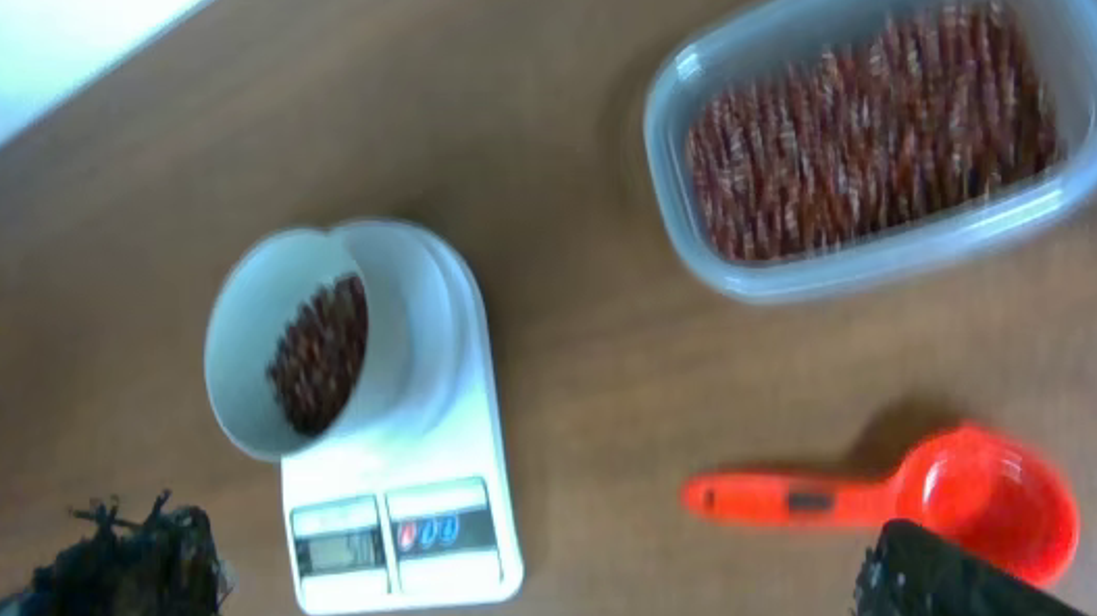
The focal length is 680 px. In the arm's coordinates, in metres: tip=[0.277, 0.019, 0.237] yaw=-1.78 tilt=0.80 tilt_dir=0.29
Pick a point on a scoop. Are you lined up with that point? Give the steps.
Scoop: at (975, 488)
Going straight down, the gripper lands at: (787, 497)
Gap right in the image ~ 0.074 m
Gap up in the image ~ 0.004 m
Image right, in the arm's axes = (cos(yaw), sin(yaw)) = (cos(-1.78), sin(-1.78)) = (-0.208, -0.978)
Image up, in the arm's axes = (-sin(yaw), cos(yaw)) = (0.978, -0.208)
Move = gap right * image right + gap up * image up = 0.074 * (-0.208, -0.978) + 0.004 * (0.978, -0.208) = (-0.011, -0.073) m
New position = tip + move = (0.277, 0.019) + (-0.011, -0.073) = (0.266, -0.054) m
Length of the move = sqrt((-0.011)**2 + (-0.073)**2) = 0.074 m
Lined up (within 0.02 m)? 0.074 >= 0.02, so no
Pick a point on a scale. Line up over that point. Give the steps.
Scale: at (396, 490)
Going straight down, the gripper lands at: (787, 497)
Gap right in the image ~ -0.207 m
Gap up in the image ~ 0.001 m
Image right, in the arm's axes = (cos(yaw), sin(yaw)) = (cos(-1.78), sin(-1.78)) = (-0.208, -0.978)
Image up, in the arm's axes = (-sin(yaw), cos(yaw)) = (0.978, -0.208)
Move = gap right * image right + gap up * image up = -0.207 * (-0.208, -0.978) + 0.001 * (0.978, -0.208) = (0.044, 0.202) m
New position = tip + move = (0.277, 0.019) + (0.044, 0.202) = (0.321, 0.221) m
Length of the move = sqrt(0.044**2 + 0.202**2) = 0.207 m
Lined up before the move (within 0.02 m)? 0.207 >= 0.02, so no
